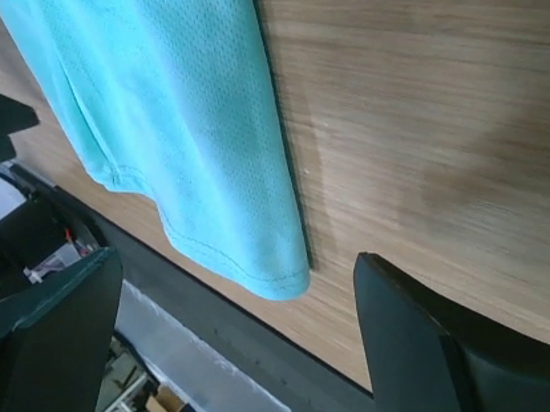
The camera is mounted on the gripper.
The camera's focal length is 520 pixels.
For this image, determine the depth of the spot at pixel (225, 134).
Answer:
It's roughly 163 millimetres from the lens.
What's the camera depth reading for the spot at pixel (161, 289)?
Answer:
Estimated at 453 millimetres.
How far from the spot at pixel (225, 134) is the spot at pixel (355, 41)?
Answer:
Close to 54 millimetres.
Camera-to-spot at pixel (452, 315) range?
Answer:
Looks like 95 millimetres.
what's the real distance the spot at pixel (452, 315) to the spot at pixel (412, 318)
Answer:
Estimated: 8 millimetres.
Please tell me whether the spot at pixel (276, 44) or the spot at pixel (412, 318) is farther from the camera.
Answer:
The spot at pixel (276, 44) is farther.
How distant is the spot at pixel (512, 76) from the spot at pixel (276, 44)?
Answer:
About 66 millimetres apart.
What's the camera depth reading for the spot at pixel (355, 41)?
Answer:
126 millimetres from the camera.
